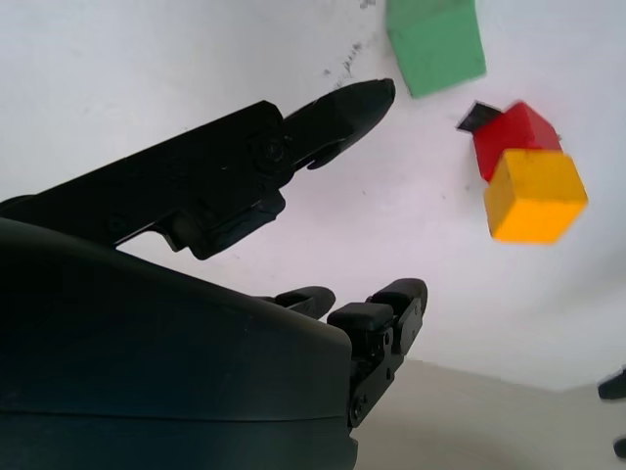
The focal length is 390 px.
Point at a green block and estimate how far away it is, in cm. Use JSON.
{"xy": [433, 33], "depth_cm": 21.8}
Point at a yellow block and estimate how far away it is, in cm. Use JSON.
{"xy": [535, 196], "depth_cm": 24.9}
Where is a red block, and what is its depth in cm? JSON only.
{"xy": [518, 127], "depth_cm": 28.5}
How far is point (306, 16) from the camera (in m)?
0.267
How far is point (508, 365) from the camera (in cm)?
81.9
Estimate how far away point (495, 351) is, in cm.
75.7
